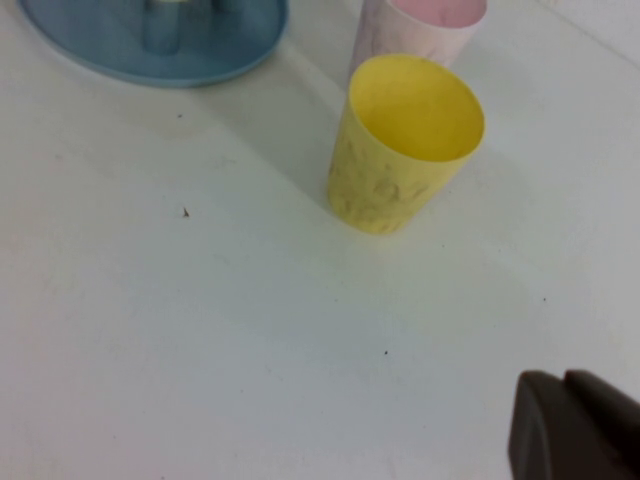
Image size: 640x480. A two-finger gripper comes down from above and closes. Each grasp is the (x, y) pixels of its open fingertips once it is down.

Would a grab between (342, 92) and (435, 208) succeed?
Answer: Yes

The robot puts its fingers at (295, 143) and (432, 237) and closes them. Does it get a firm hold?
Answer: No

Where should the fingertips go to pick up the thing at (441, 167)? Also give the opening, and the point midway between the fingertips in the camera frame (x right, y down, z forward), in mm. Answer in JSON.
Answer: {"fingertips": [[328, 104], [469, 179]], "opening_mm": 90, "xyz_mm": [46, -63, 344]}

